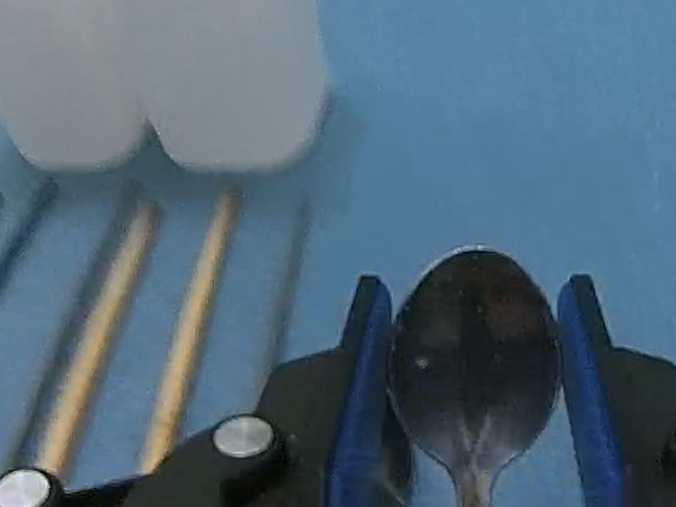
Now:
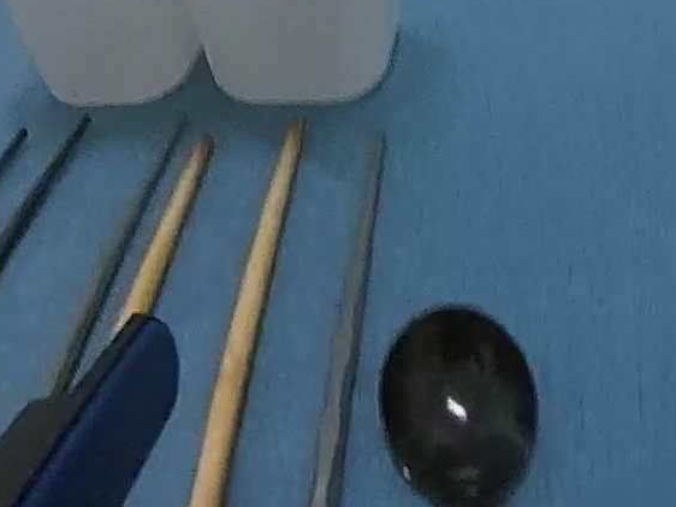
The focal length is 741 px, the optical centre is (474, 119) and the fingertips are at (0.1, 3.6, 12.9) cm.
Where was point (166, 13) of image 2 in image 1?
[115, 90]
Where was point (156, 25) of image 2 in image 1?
[107, 101]
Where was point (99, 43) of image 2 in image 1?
[59, 115]
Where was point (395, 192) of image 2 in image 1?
[314, 254]
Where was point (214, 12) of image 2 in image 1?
[157, 91]
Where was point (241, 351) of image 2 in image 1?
[172, 402]
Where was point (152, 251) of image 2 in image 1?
[102, 309]
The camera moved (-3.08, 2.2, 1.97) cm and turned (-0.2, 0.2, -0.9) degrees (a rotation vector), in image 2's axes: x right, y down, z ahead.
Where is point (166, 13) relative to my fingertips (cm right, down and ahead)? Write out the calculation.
Match in image 1: (115, 90)
Lens distortion: large, but it mostly cancels out here
Without the rotation = (115, 90) rotated by (0.2, -0.2, 0.9) degrees = (112, 82)
Shift in y = 82 − 13 = 69 px
Pixels from centre = 82 − 119 = -37 px
Depth = (focal length × move down − pixels from centre × move ahead) ÷ shift = (741 × 2.2 − (-37) × 1.97) ÷ 69 = (1630.2 − (-72.89)) ÷ 69 = 1703.09 ÷ 69 = 24.7 cm
Right of the camera ≈ -11.0 cm
Down from the camera ≈ -3.8 cm
From the fingertips = (right, down, depth) − fingertips = (-11.0, -3.8, 24.7) − (0.1, 3.6, 12.9) = (-11.1, -7.4, 11.8) cm
Would the fingertips close on that exact spot? no
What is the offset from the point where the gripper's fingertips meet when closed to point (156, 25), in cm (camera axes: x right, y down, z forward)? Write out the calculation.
Match in image 1: (107, 101)
Lens distortion: large, but it mostly cancels out here
Without the rotation = (107, 101) rotated by (0.2, -0.2, 0.9) degrees = (104, 93)
Shift in y = 93 − 25 = 68 px
Pixels from centre = 93 − 119 = -26 px
Depth = (focal length × move down − pixels from centre × move ahead) ÷ shift = (741 × 2.2 − (-26) × 1.97) ÷ 68 = (1630.2 − (-51.22)) ÷ 68 = 1681.42 ÷ 68 = 24.7 cm
Right of the camera ≈ -11.4 cm
Down from the camera ≈ -3.4 cm
From the fingertips = (right, down, depth) − fingertips = (-11.4, -3.4, 24.7) − (0.1, 3.6, 12.9) = (-11.5, -7.0, 11.8) cm
Would the fingertips close on that exact spot? no
